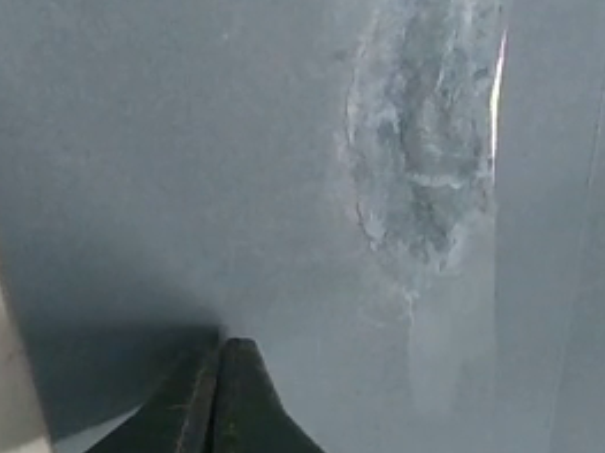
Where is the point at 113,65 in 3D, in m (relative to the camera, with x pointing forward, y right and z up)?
(0.119, -0.025, 0.021)

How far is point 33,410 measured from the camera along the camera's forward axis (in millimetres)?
140

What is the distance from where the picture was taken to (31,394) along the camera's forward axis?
138mm

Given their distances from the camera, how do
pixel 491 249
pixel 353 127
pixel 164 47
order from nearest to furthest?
pixel 164 47
pixel 353 127
pixel 491 249

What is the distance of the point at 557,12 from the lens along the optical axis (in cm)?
15.3

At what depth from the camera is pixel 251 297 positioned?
150mm

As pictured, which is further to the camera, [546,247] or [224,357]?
[546,247]

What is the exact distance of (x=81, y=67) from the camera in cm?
11.7

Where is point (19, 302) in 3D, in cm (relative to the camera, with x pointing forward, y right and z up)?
(12.9, -4.1, -1.1)

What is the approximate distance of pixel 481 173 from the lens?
163 mm

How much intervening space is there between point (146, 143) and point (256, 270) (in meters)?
0.032

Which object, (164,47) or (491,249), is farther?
(491,249)

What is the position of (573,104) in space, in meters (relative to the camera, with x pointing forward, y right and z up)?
(0.166, 0.049, 0.022)

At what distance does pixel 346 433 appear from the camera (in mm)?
180

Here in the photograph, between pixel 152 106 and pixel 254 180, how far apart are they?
2.2 cm

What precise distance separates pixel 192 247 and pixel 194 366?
0.021m

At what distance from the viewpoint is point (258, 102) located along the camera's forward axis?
13.3 centimetres

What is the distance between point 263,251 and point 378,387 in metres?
0.046

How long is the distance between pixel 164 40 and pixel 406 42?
0.132 feet

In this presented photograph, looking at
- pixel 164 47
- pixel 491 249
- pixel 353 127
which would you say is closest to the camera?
pixel 164 47

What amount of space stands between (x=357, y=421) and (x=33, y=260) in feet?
0.264

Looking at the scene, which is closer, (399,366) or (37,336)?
(37,336)

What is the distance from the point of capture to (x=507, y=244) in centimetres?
17.5
